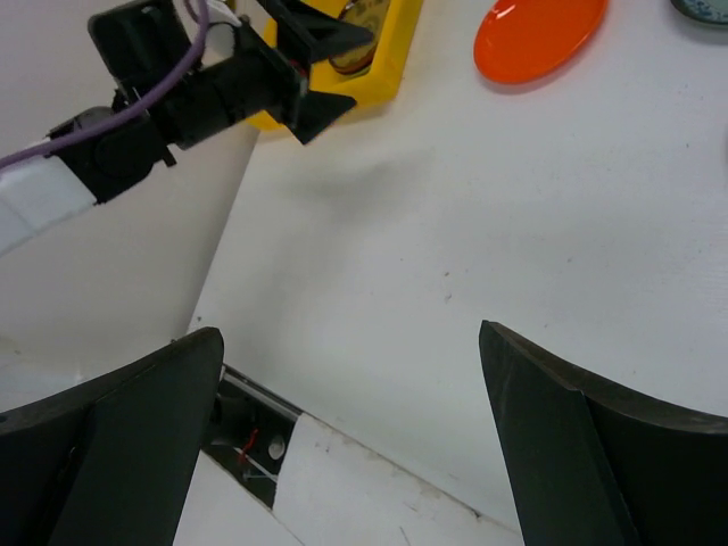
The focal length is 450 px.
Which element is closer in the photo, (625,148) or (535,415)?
(535,415)

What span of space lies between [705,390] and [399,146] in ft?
1.413

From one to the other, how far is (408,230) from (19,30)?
64.1cm

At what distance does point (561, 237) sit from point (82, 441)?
416 millimetres

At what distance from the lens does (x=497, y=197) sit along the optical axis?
47.6 centimetres

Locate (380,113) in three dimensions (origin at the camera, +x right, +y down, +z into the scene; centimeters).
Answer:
(2.1, -23.7, 65.0)

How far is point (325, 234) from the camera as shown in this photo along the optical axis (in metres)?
0.650

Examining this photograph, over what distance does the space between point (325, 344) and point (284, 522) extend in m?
0.219

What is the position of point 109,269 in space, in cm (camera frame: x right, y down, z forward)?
(-44.0, -1.3, 76.6)

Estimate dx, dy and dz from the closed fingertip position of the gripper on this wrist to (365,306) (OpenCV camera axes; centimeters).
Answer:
(0.5, 1.8, 40.7)

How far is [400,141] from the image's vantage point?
60.2 cm

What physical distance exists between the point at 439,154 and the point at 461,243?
5.10 inches

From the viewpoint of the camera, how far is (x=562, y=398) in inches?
3.43

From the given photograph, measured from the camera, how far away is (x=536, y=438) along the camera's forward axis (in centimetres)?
10.1

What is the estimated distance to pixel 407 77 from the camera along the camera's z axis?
2.074ft

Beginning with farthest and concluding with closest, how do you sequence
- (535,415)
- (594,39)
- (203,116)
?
(594,39) → (203,116) → (535,415)

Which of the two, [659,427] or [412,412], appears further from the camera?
[412,412]

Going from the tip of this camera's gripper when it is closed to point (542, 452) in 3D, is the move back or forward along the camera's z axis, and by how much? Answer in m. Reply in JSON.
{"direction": "back", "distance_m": 0.051}

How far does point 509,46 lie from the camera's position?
1.702 ft

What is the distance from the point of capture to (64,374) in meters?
0.735

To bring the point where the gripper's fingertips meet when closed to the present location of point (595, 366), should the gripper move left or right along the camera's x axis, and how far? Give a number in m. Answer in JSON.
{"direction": "right", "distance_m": 0.193}

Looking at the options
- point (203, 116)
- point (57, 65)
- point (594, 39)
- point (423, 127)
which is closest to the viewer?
point (203, 116)

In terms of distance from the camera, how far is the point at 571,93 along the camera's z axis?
0.454 meters

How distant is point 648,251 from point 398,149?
0.337 meters

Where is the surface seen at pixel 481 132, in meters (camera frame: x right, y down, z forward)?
(0.133, -0.166, 0.516)

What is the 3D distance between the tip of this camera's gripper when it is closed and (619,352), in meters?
0.297

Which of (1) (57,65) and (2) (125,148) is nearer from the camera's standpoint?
(2) (125,148)
